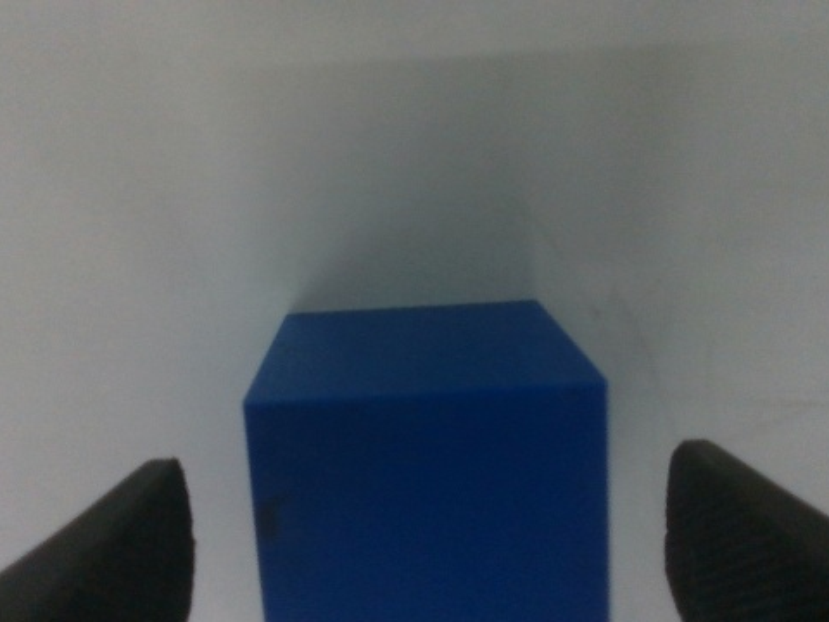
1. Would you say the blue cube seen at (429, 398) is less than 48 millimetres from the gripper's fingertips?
Yes.
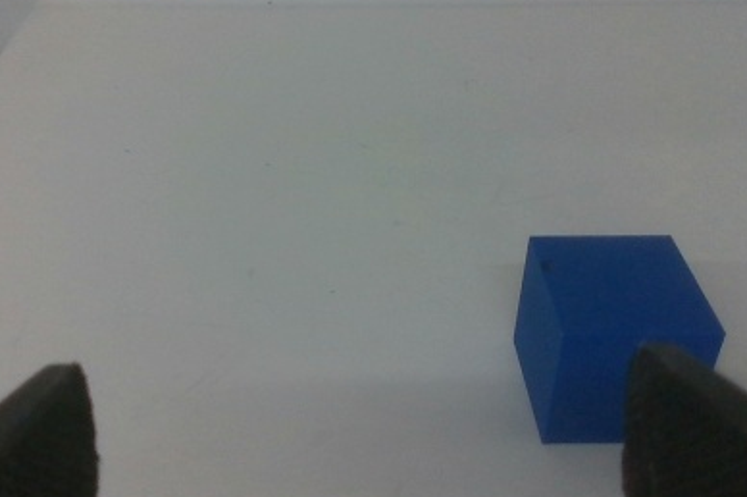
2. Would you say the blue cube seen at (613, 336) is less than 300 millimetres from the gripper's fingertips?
Yes.
